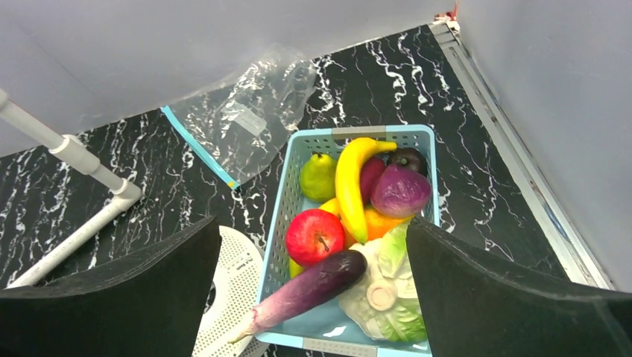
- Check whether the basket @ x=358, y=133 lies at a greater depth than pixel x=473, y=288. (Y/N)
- Y.
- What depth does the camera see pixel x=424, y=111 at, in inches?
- Depth: 22.1 inches.
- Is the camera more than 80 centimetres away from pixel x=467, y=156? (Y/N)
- N.
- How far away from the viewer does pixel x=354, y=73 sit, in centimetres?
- The depth is 64.7 centimetres.
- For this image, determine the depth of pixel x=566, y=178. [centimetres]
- I'd estimate 43.2 centimetres.
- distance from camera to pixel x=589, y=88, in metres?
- Around 0.357 metres.
